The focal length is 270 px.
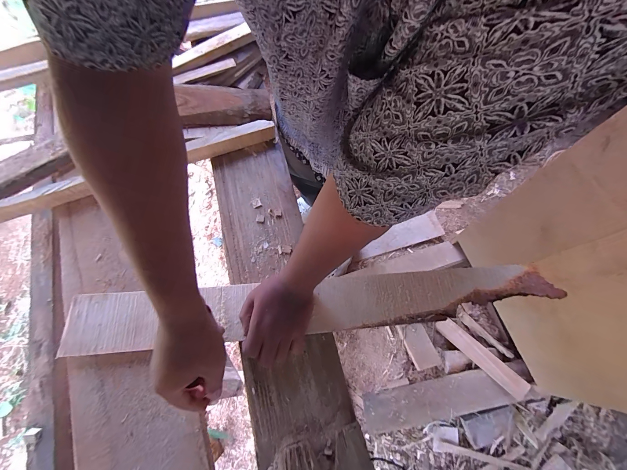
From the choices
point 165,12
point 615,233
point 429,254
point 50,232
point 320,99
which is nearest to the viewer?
point 165,12

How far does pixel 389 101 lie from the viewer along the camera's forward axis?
18.3 cm

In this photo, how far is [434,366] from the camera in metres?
1.105

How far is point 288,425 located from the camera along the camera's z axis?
1.358 ft

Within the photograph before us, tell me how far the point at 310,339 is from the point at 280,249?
0.552 feet

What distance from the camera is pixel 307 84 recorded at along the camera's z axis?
0.857 ft

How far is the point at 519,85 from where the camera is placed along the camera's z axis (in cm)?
13.2

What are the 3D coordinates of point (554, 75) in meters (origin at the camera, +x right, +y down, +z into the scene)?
(0.111, -0.074, 0.125)

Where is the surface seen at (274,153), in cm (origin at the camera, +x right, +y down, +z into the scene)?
(-8.5, -17.6, 58.7)

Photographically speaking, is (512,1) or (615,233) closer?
(512,1)

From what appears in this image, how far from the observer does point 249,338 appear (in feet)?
1.333

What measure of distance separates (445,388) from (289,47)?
4.045 ft

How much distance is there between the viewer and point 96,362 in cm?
42.4

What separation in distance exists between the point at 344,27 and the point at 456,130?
0.103 m

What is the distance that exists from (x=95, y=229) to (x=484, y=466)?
4.799 feet

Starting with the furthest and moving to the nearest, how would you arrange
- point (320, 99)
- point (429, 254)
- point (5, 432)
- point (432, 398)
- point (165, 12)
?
point (5, 432)
point (429, 254)
point (432, 398)
point (320, 99)
point (165, 12)

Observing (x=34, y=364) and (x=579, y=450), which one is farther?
(x=579, y=450)

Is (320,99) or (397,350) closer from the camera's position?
(320,99)

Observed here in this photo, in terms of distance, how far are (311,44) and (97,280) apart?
1.651 ft

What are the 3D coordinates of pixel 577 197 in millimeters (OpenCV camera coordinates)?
(632, -89, 648)

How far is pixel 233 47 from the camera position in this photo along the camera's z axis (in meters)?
0.583

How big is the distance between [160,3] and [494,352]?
1.398 m

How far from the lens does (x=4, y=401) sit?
1.588 m
